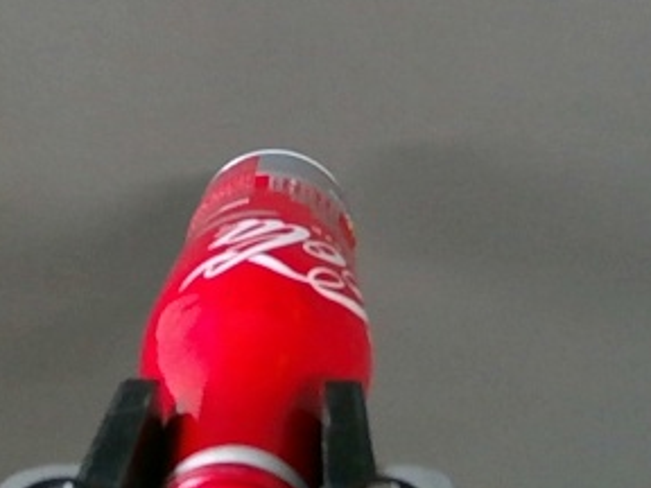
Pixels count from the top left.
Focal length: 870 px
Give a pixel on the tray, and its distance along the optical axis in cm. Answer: not visible
Find a bottle. Give the pixel, then the depth in cm. Answer: (256, 310), 16.9 cm
How far into the scene is point (487, 297), counting from the camera? Give it in cm. Answer: 40.1 cm
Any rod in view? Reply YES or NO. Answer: NO
Point (240, 337) — depth? Give it in cm. Answer: 16.2 cm
